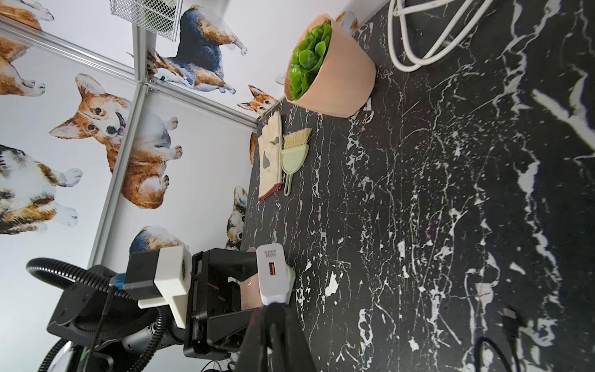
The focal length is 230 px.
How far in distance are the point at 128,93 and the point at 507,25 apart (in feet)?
3.028

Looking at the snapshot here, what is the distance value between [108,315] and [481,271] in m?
0.371

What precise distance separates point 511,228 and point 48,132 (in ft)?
3.289

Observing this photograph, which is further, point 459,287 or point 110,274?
point 459,287

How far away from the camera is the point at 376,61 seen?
0.440 meters

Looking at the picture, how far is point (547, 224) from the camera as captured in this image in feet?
0.725

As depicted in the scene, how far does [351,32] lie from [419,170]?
0.375 m

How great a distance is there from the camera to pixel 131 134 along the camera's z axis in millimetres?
709

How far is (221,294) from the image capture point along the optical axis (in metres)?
0.255

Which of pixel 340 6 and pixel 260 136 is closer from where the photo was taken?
pixel 340 6

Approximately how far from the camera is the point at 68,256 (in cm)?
59.9

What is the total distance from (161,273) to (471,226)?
1.005ft

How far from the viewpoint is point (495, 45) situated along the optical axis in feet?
0.940

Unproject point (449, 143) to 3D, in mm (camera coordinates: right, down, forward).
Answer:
(185, -48, 303)

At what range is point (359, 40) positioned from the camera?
49.4 centimetres

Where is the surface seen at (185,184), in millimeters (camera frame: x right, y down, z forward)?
(-400, -4, 799)

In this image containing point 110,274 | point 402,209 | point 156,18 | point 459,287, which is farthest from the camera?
point 156,18

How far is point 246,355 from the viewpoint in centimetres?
6.6

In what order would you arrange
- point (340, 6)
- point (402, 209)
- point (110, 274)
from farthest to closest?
1. point (340, 6)
2. point (402, 209)
3. point (110, 274)

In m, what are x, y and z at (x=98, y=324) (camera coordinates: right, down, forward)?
(-0.190, 0.123, 0.205)

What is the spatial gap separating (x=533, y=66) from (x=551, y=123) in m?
0.061

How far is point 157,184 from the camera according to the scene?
747 millimetres

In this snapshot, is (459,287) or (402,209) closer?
(459,287)
